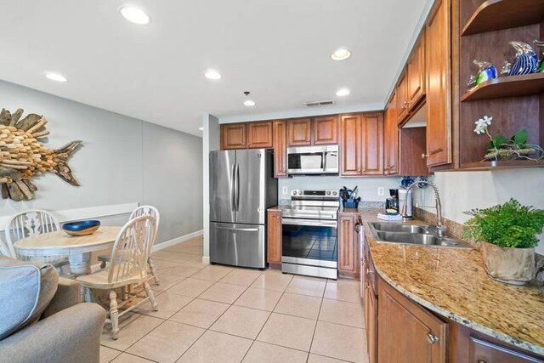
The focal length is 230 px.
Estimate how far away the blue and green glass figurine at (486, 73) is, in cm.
98.3
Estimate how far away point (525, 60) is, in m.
0.919
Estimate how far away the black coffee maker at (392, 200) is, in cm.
297.1
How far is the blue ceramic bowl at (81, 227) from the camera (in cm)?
225.2
